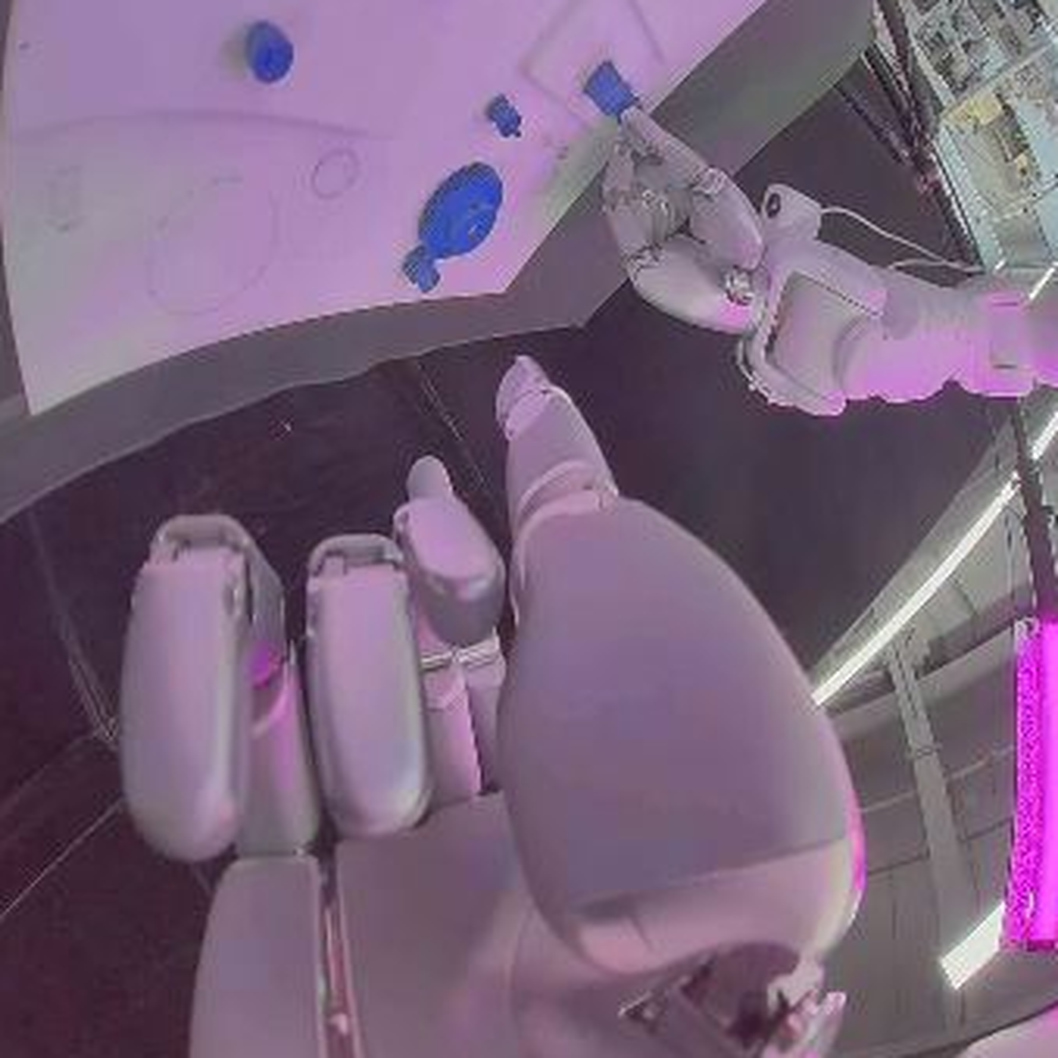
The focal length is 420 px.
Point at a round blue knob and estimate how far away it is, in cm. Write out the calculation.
Location: (460, 216)
Edge pixels: (421, 252), (498, 175)
Size in pixels = √((498 − 421)² + (252 − 175)²) = 109 px
Actual size ≈ 6.4 cm
Depth = focal length × actual size / size in pixels = 420 × 6.4 / 109 = 24.7 cm
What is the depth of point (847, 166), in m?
0.494
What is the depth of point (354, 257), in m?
0.215
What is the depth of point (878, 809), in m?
1.947
